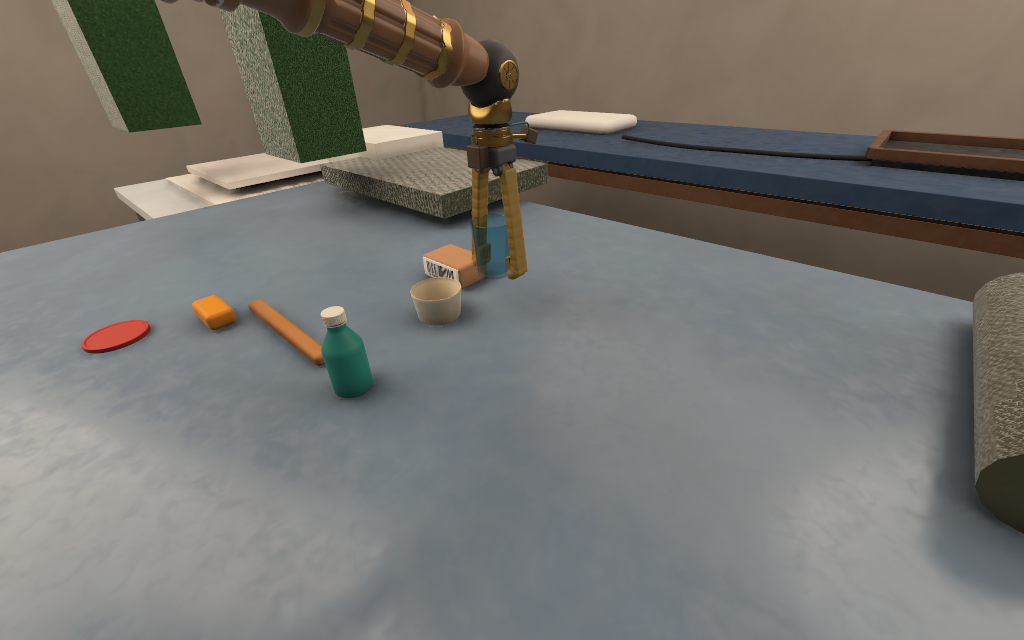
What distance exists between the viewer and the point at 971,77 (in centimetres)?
186.8

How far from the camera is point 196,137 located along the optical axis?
3.01 metres

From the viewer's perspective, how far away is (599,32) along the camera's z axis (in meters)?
2.84

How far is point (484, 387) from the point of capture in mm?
668

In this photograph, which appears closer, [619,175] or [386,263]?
[386,263]

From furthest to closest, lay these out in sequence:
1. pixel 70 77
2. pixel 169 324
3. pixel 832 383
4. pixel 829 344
pixel 70 77 > pixel 169 324 > pixel 829 344 > pixel 832 383

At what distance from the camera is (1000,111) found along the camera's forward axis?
1854mm

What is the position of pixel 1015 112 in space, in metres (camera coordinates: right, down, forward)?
(2.159, -0.890, 1.828)

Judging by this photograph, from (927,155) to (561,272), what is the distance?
112.8 centimetres

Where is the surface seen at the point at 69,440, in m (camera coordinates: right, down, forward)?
(-0.623, 0.170, 0.600)

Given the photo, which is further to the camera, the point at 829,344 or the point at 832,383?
the point at 829,344

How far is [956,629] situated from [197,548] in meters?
0.74

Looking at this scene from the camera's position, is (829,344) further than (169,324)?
No

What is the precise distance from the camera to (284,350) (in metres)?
0.77

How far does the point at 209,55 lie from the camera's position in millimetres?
2919

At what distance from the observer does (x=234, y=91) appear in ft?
10.13

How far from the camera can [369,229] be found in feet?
4.28

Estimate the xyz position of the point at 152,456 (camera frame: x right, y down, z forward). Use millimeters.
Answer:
(-482, 183, 571)

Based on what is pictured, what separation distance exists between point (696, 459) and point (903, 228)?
105.8cm

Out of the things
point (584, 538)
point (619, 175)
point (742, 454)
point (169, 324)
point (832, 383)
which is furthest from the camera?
point (619, 175)

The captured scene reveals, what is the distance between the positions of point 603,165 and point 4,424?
164.0 centimetres

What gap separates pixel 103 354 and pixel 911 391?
4.417 feet

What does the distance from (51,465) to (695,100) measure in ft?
10.19
